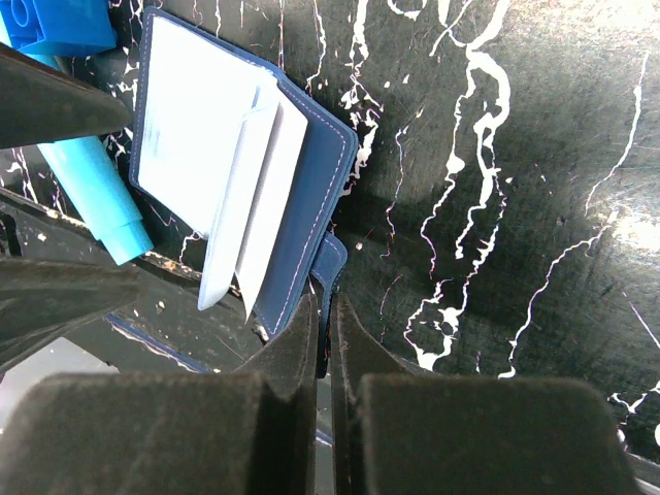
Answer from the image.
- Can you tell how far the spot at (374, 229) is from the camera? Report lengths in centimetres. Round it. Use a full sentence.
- The spot at (374, 229) has a depth from the camera of 19 centimetres.
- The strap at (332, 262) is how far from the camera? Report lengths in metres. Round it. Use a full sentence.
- The strap at (332, 262) lies at roughly 0.15 metres from the camera.
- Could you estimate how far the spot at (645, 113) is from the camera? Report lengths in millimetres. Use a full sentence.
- From where the picture was taken, the spot at (645, 113) is about 131 millimetres away.
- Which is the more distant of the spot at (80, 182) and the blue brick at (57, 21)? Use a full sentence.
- Seen from the camera, of the spot at (80, 182) and the blue brick at (57, 21) the further one is the spot at (80, 182).
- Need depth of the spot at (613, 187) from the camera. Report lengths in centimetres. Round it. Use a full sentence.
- The distance between the lens and the spot at (613, 187) is 14 centimetres.
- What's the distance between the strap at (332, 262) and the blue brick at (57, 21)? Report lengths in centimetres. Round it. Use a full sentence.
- Between the strap at (332, 262) and the blue brick at (57, 21), the distance is 19 centimetres.
